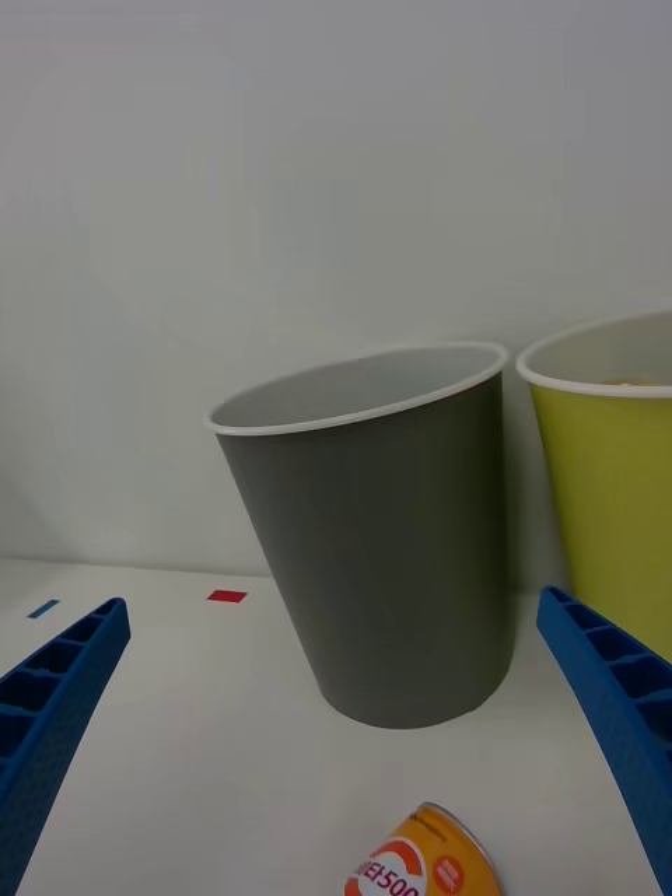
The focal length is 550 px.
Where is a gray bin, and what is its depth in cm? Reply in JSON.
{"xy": [380, 539], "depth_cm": 31.9}
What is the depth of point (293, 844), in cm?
31.5
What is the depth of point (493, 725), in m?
0.366
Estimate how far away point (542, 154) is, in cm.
35.4
